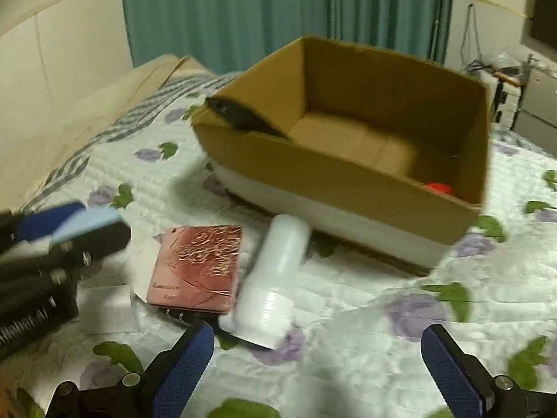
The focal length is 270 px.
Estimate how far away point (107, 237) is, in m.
0.11
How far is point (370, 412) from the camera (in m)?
0.14
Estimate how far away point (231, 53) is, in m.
1.05
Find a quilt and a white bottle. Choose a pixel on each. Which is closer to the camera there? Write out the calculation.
Quilt: pixel (537, 286), depth ~ 16.1 cm
White bottle: pixel (274, 278), depth ~ 18.9 cm
Depths: 16.1 < 18.9
Closer to the camera: quilt
